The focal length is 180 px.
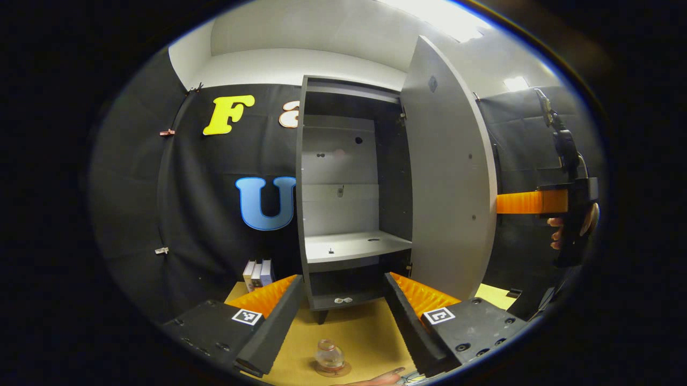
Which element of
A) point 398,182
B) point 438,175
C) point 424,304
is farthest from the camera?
point 398,182

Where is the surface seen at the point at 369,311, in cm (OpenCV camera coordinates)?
(11.4, 54.6, 55.0)

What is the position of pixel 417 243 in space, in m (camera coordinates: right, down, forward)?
(0.249, 0.181, 0.509)

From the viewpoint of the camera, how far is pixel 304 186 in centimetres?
72.1

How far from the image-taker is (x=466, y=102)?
0.276 meters

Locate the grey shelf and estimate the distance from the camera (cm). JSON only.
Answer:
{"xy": [354, 246], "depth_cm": 54.4}

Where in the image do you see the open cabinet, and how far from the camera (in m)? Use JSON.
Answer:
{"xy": [349, 193], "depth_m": 0.768}

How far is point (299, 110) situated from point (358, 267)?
782 millimetres

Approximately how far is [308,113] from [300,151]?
41.5 centimetres

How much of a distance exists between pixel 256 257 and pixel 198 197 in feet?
1.588

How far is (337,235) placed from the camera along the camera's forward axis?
719mm

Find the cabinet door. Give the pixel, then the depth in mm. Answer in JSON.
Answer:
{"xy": [448, 177], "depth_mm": 387}

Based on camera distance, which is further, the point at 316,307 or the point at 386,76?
the point at 386,76

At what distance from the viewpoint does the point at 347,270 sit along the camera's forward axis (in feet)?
2.417

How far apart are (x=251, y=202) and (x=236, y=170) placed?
8.26 inches

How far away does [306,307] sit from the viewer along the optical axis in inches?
23.12

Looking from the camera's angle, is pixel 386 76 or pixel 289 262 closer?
pixel 289 262

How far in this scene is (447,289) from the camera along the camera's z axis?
342 mm

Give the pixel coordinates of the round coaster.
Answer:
(333, 369)

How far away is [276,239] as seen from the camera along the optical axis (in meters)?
0.821

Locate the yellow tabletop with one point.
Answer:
[354, 332]

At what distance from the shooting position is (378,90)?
0.533 metres
